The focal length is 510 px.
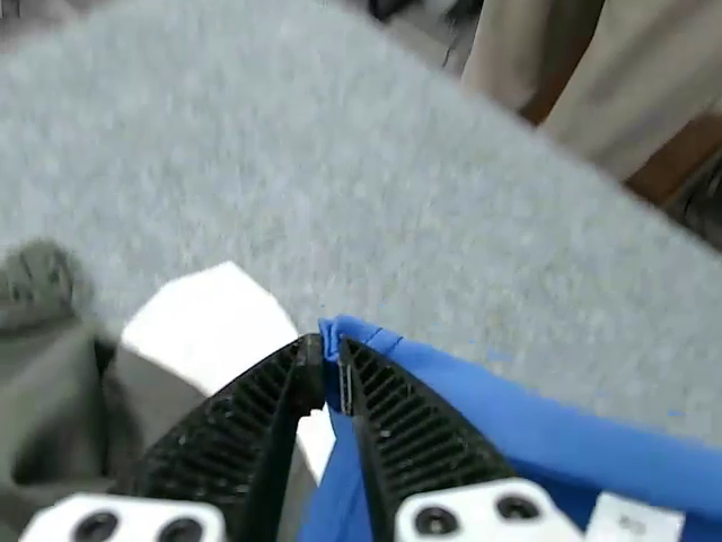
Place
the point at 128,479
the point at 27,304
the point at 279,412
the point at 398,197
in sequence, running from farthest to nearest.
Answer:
the point at 398,197
the point at 27,304
the point at 279,412
the point at 128,479

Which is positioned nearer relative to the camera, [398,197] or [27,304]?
[27,304]

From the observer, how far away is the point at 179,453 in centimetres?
8.8

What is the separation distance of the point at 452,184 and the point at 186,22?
0.946ft

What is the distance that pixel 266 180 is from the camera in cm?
38.9

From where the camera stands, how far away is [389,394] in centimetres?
10.9

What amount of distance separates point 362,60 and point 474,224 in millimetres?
189

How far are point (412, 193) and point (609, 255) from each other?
155mm

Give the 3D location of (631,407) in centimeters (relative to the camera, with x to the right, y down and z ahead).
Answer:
(18.2, 9.2, 33.2)

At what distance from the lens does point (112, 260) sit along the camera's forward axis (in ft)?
1.135

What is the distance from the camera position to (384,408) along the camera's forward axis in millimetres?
103

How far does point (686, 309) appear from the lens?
1.212 feet

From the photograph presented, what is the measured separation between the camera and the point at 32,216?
360 mm

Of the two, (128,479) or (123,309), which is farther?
(123,309)

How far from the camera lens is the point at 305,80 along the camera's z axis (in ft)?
1.460

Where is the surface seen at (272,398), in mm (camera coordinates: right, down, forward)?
(-16, 28, 109)

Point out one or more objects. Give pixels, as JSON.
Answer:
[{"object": "blue shirt", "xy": [509, 429]}]

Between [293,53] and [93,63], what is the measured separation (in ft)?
0.561
